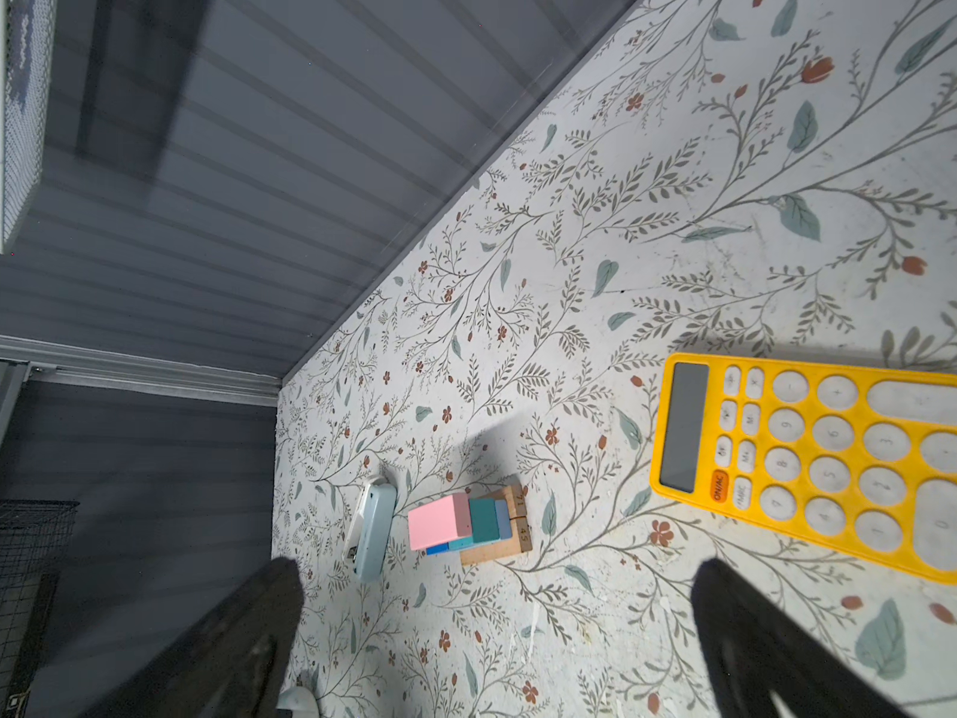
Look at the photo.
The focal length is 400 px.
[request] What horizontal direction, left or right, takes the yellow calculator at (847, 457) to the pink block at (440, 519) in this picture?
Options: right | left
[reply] left
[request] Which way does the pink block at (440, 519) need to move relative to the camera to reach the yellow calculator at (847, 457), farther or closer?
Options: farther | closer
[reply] closer
